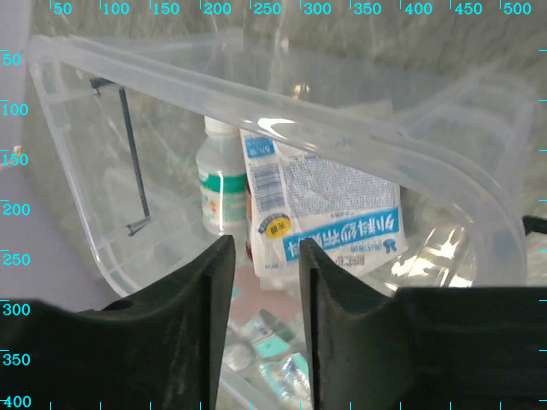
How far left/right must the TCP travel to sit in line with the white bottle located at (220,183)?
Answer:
Approximately 0.039 m to the left.
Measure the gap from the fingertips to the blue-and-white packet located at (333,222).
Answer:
Looks like 0.061 m.
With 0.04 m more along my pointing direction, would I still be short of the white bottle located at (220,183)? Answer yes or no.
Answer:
Yes
